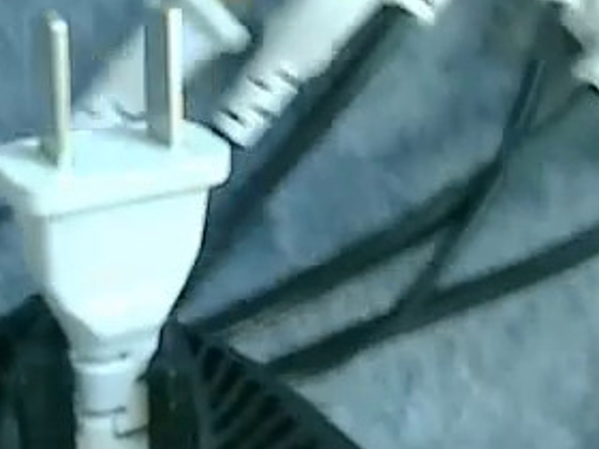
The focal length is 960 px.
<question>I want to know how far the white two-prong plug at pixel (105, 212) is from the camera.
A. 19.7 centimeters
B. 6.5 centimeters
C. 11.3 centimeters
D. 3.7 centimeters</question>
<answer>C. 11.3 centimeters</answer>
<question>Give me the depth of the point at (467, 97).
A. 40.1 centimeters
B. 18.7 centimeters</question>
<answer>B. 18.7 centimeters</answer>
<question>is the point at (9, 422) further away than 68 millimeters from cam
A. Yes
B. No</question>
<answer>A. Yes</answer>
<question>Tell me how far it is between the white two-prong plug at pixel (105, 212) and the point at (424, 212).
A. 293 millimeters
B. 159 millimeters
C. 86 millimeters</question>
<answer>C. 86 millimeters</answer>
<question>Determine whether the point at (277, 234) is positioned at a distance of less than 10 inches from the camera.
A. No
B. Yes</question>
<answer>B. Yes</answer>
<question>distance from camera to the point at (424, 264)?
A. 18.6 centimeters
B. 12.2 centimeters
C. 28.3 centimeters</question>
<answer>A. 18.6 centimeters</answer>
